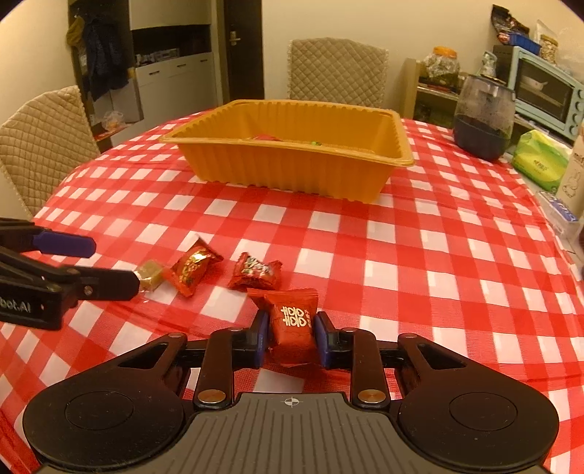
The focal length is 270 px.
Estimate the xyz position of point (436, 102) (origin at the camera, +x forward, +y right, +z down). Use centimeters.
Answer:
(107.8, 72.6, -75.0)

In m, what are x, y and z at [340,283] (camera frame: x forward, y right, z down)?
(0.207, 0.038, 0.024)

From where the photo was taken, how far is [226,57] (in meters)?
2.578

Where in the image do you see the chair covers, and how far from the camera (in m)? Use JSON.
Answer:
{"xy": [338, 69], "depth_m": 0.977}

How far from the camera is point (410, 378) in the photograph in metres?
0.070

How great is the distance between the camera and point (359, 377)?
6.6 centimetres

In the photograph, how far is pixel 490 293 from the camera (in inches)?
7.55

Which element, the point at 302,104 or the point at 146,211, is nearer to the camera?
the point at 146,211

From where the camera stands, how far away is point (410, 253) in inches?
9.06

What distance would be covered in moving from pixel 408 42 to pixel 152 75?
207.3 cm

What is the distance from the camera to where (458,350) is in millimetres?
158

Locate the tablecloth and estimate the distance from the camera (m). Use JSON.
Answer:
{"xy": [420, 255], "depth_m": 0.228}

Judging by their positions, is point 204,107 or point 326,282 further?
point 204,107

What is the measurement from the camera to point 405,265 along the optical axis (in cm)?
22.0

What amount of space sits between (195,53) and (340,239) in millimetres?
3179

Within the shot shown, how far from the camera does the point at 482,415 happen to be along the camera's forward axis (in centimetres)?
4.2

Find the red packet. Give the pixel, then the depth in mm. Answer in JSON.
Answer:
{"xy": [293, 323], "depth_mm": 121}

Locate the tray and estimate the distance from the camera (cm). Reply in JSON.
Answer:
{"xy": [292, 171], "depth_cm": 27.4}

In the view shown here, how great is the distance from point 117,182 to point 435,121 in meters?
1.394

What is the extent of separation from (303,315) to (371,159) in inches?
6.31

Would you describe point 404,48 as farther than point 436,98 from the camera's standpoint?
No
